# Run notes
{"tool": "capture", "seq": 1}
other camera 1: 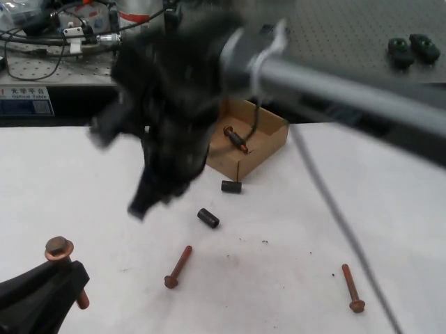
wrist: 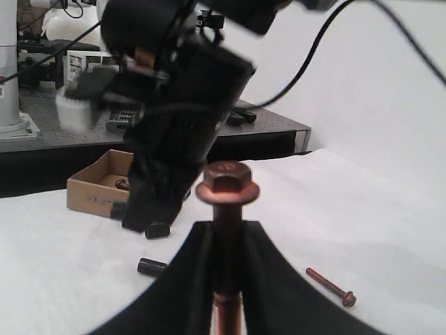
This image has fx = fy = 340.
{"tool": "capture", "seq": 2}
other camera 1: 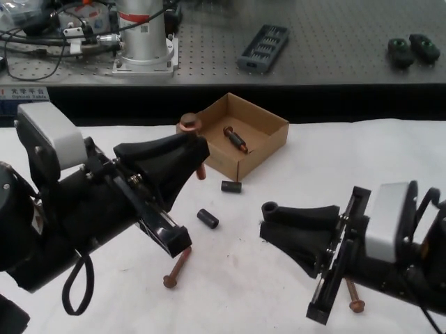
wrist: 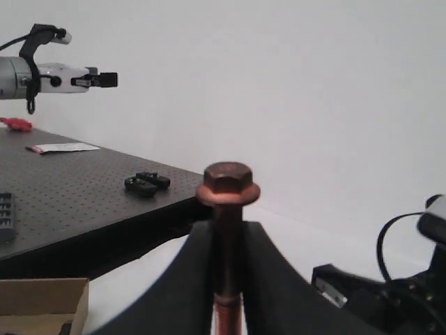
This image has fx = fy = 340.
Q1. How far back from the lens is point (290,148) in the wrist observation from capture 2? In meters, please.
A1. Roughly 0.790 metres from the viewpoint.

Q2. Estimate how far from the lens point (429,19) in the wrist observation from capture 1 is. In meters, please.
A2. The camera is 0.720 metres from point (429,19) in the wrist observation from capture 1.

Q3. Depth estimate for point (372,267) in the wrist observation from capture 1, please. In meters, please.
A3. Its depth is about 0.496 metres.

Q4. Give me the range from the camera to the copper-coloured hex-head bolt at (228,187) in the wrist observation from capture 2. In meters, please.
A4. Around 0.098 metres.

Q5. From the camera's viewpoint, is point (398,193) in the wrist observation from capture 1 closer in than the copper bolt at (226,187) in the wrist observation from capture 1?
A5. no

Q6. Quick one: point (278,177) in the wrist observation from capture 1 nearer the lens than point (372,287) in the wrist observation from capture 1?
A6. no

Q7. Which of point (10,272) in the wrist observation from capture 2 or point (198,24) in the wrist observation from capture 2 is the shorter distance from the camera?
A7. Point (10,272) in the wrist observation from capture 2, it seems.

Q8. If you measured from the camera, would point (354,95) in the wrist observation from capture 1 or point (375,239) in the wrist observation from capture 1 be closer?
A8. Point (375,239) in the wrist observation from capture 1 is the nearer one.

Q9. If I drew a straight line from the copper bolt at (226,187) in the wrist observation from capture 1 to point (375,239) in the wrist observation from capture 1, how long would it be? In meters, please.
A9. Roughly 0.546 metres in a straight line.

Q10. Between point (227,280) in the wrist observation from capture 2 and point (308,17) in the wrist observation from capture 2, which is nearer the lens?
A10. That's point (227,280) in the wrist observation from capture 2.

